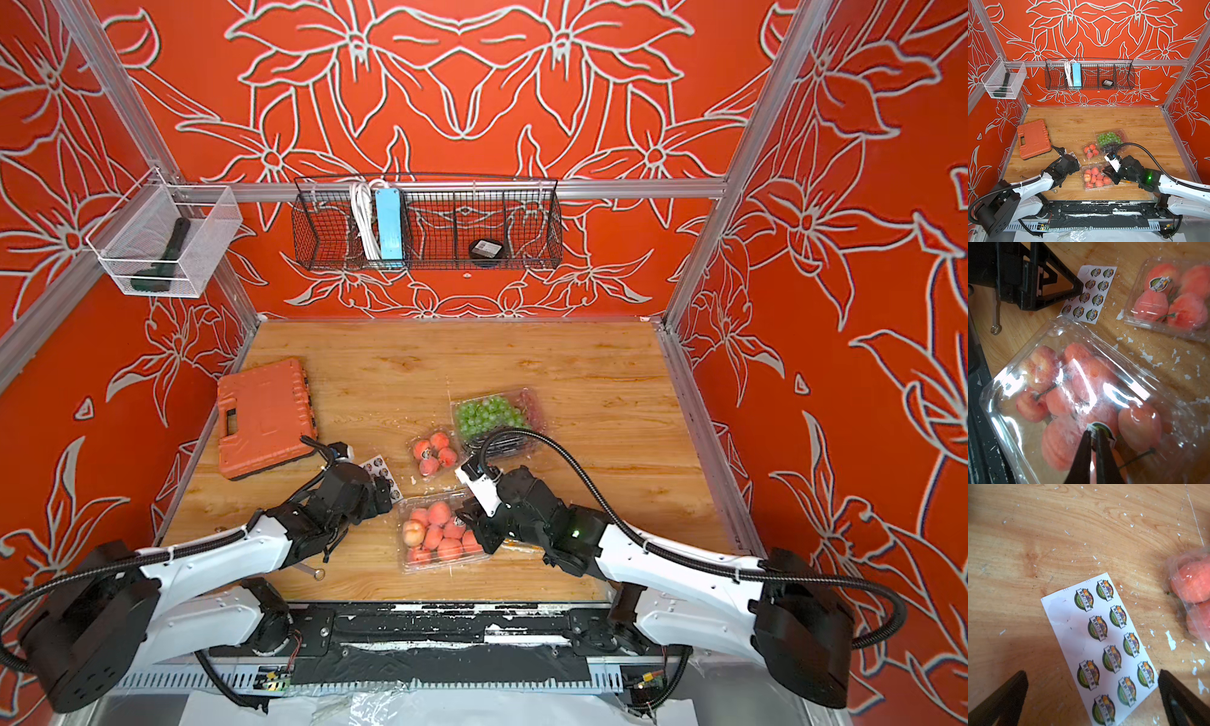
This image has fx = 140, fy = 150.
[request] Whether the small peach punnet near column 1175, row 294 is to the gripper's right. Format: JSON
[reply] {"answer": true}
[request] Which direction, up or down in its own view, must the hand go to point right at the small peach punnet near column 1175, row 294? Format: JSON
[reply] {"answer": "up"}
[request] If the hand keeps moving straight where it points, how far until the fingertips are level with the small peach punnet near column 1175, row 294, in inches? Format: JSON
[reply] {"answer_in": 4.6}
